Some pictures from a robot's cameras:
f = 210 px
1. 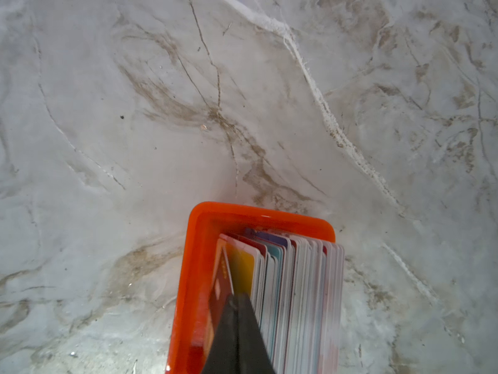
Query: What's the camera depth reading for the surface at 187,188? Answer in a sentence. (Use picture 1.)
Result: It's roughly 16.6 centimetres from the lens.
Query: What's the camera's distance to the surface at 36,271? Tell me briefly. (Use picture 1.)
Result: Somewhere near 14.3 centimetres.
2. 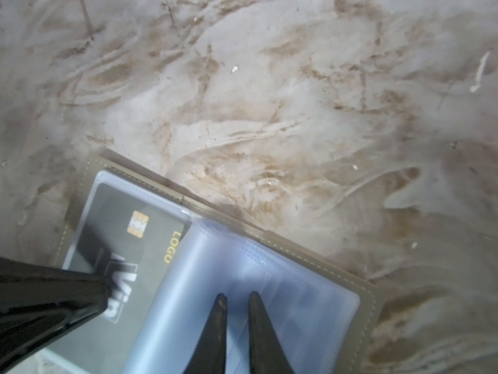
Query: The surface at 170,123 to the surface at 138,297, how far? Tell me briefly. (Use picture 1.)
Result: Around 12.8 centimetres.
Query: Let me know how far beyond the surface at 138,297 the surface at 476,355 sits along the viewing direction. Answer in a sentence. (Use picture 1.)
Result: That's about 4.4 centimetres.
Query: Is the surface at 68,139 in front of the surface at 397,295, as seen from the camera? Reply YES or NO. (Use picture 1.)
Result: YES
